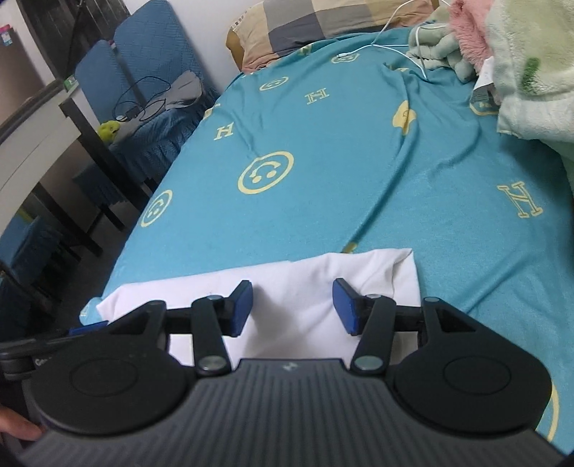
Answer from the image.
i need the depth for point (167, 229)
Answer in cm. 33.5 centimetres, roughly.
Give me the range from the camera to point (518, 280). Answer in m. Depth: 0.141 metres.
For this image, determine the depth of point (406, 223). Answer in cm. 20.6 centimetres.
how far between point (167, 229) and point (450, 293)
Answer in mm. It's about 332 millimetres.
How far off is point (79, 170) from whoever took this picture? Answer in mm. It's about 1000 millimetres away.
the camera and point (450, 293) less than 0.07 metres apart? no
